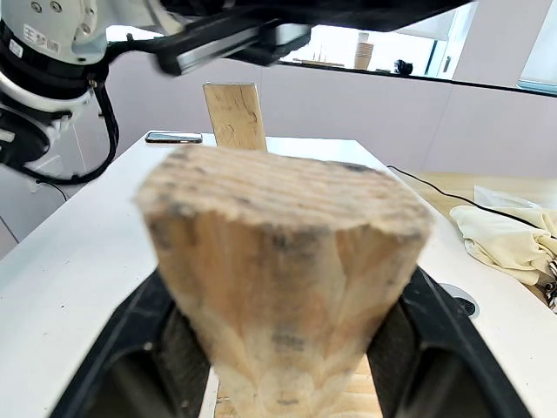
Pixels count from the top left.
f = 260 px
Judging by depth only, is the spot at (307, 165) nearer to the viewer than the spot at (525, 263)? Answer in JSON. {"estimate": true}
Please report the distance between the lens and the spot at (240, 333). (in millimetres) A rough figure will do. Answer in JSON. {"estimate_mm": 61}
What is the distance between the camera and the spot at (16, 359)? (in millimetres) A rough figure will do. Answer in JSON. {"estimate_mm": 230}
